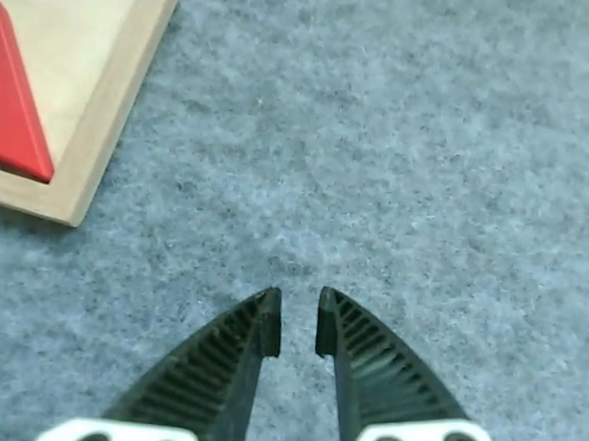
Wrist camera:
Along the camera's viewing axis, the spot at (375, 417) is 0.076 meters out.
The camera is separated from the spot at (161, 9) by 0.155 meters.
Relative to the camera, the spot at (129, 210) sits at a depth of 0.146 meters.
